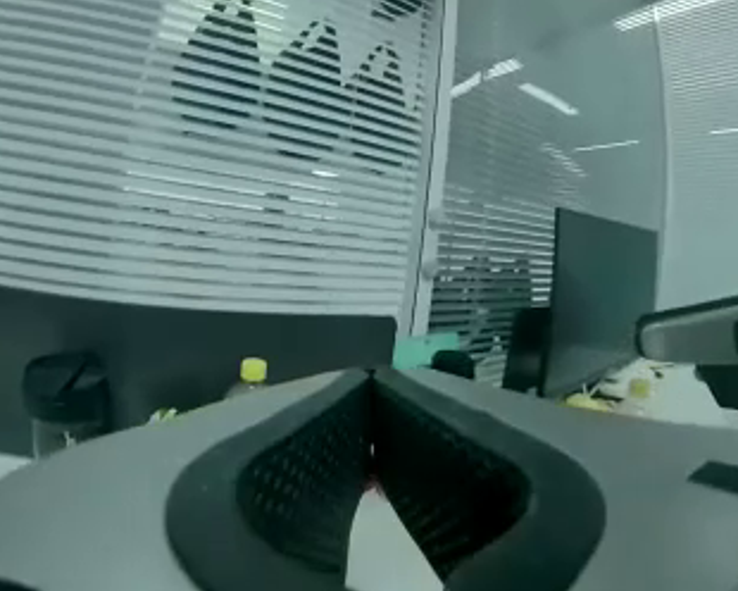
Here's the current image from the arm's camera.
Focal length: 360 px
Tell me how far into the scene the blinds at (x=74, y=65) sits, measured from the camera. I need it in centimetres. 33.7 cm or so.
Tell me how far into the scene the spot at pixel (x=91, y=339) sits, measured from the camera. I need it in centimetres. 37.8 cm or so.
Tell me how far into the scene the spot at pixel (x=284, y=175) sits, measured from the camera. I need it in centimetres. 51.9 cm or so.
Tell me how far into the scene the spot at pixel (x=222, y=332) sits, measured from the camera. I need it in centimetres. 45.6 cm or so.
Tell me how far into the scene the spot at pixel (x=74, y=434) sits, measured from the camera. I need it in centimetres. 30.6 cm or so.
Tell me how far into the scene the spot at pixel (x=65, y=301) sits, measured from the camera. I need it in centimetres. 35.4 cm or so.
